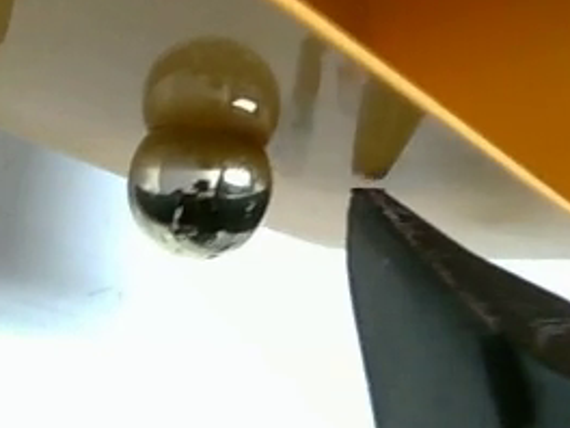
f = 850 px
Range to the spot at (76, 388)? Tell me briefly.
In camera coordinates, the spot at (76, 388) has a depth of 0.292 m.
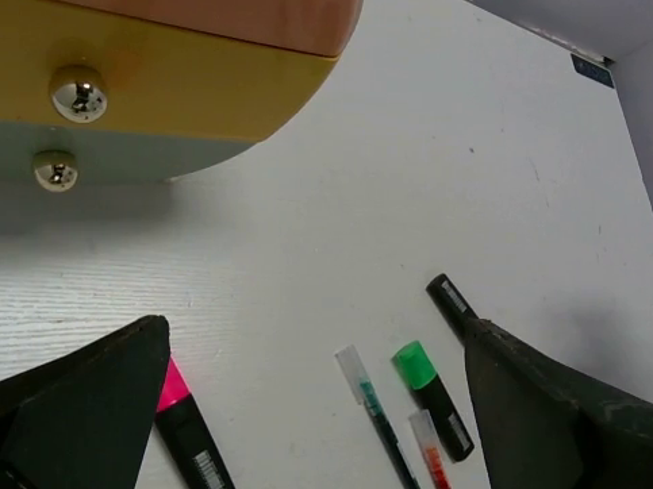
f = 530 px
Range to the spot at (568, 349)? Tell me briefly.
In camera coordinates, the spot at (568, 349) has a depth of 0.566 m.
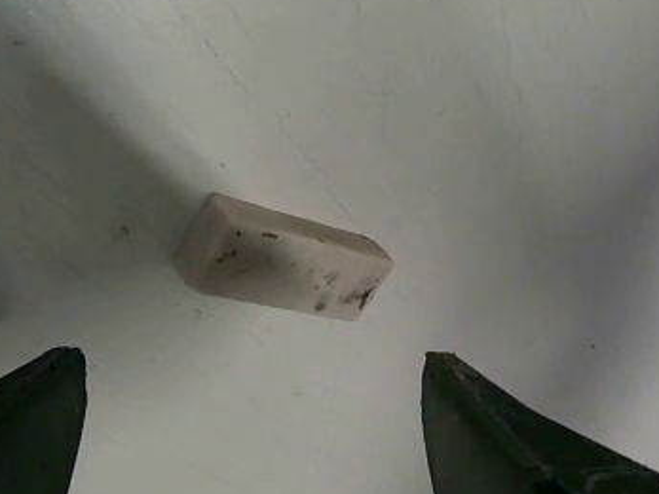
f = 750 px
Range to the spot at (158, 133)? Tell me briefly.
In camera coordinates, the spot at (158, 133) has a depth of 0.149 m.
